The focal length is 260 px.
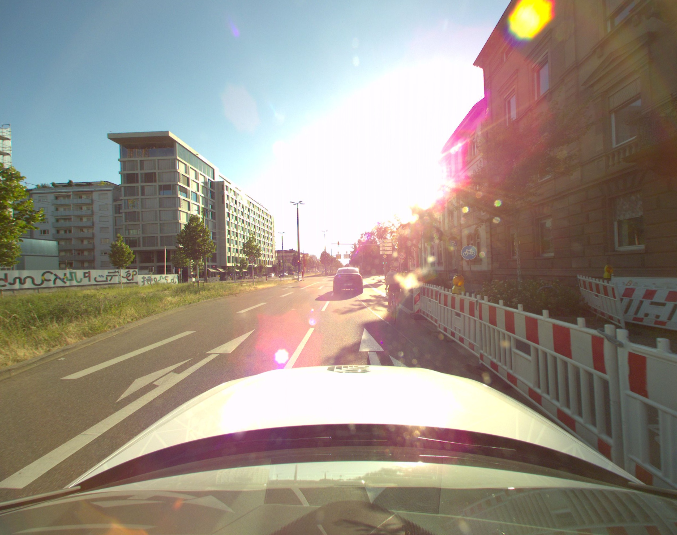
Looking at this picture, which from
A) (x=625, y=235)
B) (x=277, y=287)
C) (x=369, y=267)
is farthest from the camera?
(x=369, y=267)

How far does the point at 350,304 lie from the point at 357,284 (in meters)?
5.02

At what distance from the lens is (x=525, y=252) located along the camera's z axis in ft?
44.3

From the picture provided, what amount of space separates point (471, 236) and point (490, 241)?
3.36 metres

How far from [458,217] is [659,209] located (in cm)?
1449

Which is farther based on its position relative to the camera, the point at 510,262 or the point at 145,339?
the point at 510,262

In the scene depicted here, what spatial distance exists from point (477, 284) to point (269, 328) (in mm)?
16437

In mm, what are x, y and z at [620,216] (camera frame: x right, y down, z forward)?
(9957, -1771, 8833)

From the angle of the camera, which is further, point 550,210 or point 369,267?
point 369,267

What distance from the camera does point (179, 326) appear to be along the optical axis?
746cm

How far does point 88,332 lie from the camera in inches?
247

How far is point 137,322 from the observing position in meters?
7.65

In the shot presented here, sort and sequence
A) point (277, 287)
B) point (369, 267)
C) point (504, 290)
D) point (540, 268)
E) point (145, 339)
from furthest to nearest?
point (369, 267) > point (277, 287) > point (540, 268) > point (504, 290) > point (145, 339)

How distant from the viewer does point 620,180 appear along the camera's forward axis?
854cm

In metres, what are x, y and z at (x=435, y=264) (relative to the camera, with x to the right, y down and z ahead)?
(10.79, -0.27, 28.45)

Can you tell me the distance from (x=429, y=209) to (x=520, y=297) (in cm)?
1297

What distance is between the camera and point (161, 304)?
37.4 ft

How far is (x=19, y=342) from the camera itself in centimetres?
543

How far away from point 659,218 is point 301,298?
14100 millimetres

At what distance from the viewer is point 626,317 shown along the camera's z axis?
592cm

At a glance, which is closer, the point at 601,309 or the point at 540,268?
the point at 601,309

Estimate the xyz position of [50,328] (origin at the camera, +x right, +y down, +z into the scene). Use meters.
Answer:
(-7.04, 1.48, 6.48)

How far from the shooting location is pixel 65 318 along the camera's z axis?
6595mm
